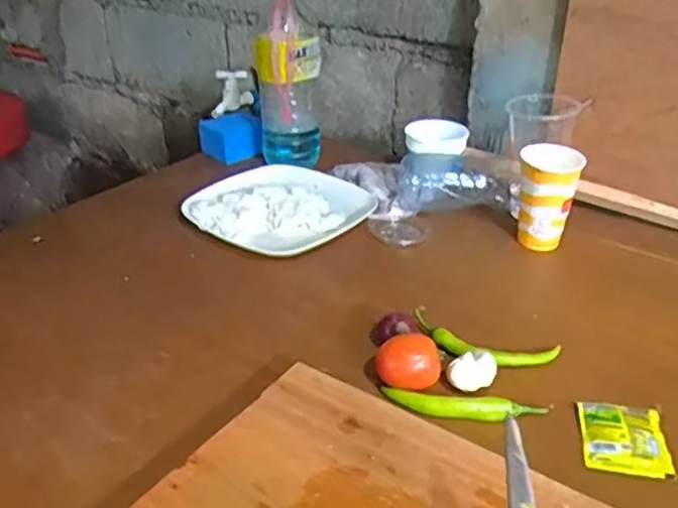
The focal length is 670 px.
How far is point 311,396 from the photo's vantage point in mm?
569

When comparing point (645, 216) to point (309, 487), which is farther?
point (645, 216)

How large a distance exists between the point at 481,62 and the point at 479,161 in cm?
16.3

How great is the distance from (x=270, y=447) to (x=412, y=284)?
0.305 meters

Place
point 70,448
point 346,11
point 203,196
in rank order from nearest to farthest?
point 70,448 < point 203,196 < point 346,11

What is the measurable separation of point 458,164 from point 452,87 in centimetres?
24.2

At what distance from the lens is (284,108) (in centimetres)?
100.6

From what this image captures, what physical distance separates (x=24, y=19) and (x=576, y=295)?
1.761 metres

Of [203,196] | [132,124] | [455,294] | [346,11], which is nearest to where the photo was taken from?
[455,294]

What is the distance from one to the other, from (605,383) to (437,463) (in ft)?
0.783

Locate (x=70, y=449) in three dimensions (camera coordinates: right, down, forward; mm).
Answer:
(-221, 160, 549)

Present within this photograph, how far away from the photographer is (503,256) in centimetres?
83.2

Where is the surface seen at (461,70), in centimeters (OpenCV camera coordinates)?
(20.3, -30.4, 110.5)

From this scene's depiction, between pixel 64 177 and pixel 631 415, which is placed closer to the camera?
pixel 631 415

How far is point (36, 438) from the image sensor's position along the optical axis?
567 mm

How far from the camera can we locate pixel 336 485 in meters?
0.491

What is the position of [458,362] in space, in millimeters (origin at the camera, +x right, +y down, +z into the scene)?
(109, 99, 608)

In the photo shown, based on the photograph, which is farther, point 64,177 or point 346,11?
point 64,177

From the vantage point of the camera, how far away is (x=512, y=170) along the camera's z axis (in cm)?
91.7

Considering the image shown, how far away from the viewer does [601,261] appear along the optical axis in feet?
2.657

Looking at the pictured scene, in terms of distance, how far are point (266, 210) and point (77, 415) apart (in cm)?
39.4

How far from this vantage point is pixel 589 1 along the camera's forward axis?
840mm

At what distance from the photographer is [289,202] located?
2.944 ft
